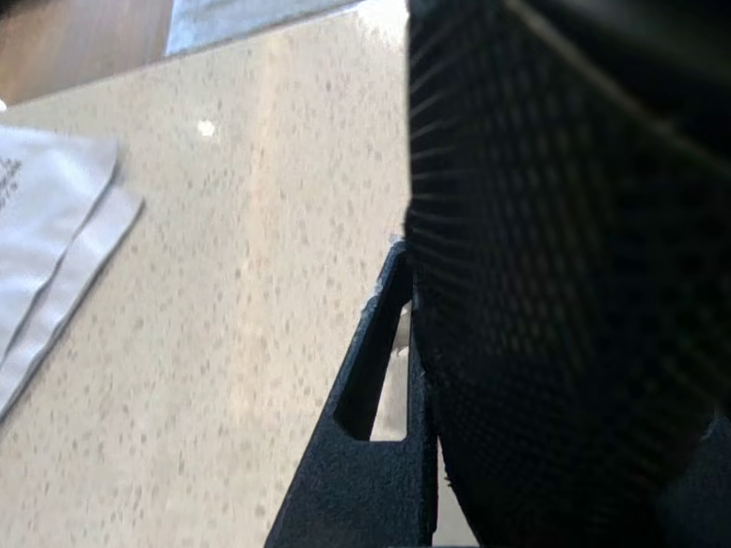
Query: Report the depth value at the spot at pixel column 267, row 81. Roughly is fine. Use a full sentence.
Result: The distance between the lens and the spot at pixel column 267, row 81 is 337 mm.
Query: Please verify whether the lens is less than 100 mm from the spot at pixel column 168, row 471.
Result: No.
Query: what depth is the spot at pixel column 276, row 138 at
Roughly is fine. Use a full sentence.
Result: The estimated depth of the spot at pixel column 276, row 138 from the camera is 316 mm.
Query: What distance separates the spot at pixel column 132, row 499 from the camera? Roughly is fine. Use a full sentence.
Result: Relative to the camera, the spot at pixel column 132, row 499 sits at a depth of 263 mm.
